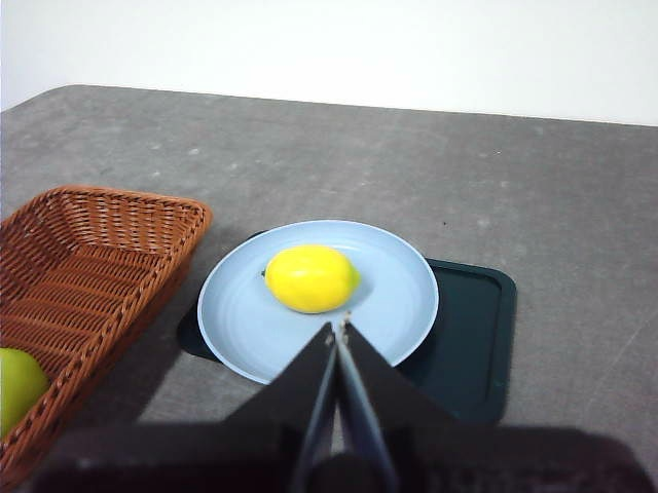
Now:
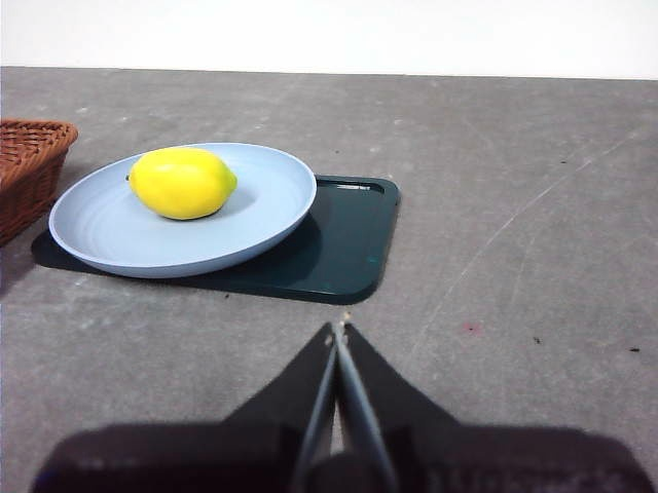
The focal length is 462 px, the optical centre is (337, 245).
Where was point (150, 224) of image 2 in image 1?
[280, 314]
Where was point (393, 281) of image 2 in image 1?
[517, 407]
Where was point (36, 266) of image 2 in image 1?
[182, 353]
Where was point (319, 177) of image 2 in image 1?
[432, 262]
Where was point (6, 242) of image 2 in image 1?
[152, 321]
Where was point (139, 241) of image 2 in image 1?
[272, 336]
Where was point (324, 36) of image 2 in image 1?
[425, 74]
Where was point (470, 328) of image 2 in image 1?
hidden
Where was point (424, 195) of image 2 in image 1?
[540, 292]
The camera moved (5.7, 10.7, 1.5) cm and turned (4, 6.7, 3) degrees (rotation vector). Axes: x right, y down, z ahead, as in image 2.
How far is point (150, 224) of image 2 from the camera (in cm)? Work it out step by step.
Match in image 1: (280, 314)
Lens distortion: small
Corrected for the turn = (280, 314) rotated by (-4, -6.7, -3) degrees = (228, 354)
Parallax in y = 354 - 224 = 130 px
Pixels from centre = 354 - 245 = 109 px
Depth = (focal length * move down - pixels from centre * move ahead) / parallax = (462 * 10.7 - 109 * 1.5) / 130 = (4943.4 - 163.5) / 130 = 4779.9 / 130 = 36.8 cm
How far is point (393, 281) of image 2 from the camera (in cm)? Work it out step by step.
Match in image 1: (517, 407)
Lens distortion: small
Corrected for the turn = (517, 407) rotated by (-4, -6.7, -3) degrees = (470, 429)
Parallax in y = 429 - 281 = 148 px
Pixels from centre = 429 - 245 = 184 px
Depth = (focal length * move down - pixels from centre * move ahead) / parallax = (462 * 10.7 - 184 * 1.5) / 148 = (4943.4 - 276) / 148 = 4667.4 / 148 = 31.5 cm
